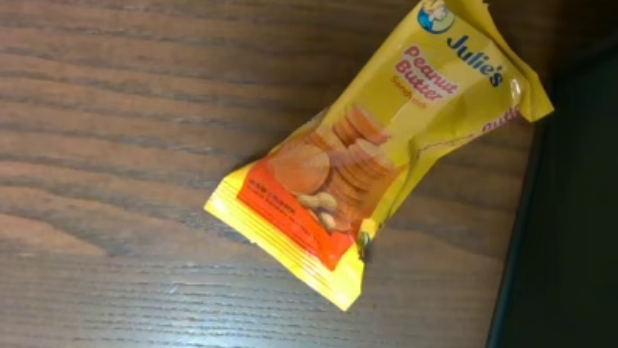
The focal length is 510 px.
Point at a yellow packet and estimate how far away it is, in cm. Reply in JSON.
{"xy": [444, 83], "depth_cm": 16.5}
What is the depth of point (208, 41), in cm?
19.2
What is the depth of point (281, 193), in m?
0.178
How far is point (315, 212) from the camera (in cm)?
17.2
